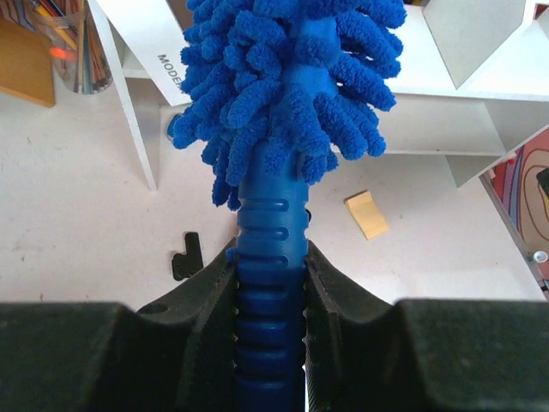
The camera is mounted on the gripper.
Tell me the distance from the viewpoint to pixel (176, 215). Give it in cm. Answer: ~52.5 cm
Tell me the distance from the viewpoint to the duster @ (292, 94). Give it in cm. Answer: ~9.9 cm
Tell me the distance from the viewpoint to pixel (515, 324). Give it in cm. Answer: ~3.3 cm
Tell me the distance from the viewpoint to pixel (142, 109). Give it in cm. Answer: ~42.3 cm
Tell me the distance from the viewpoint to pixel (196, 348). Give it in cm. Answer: ~5.4 cm
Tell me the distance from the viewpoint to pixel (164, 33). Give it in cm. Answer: ~24.1 cm
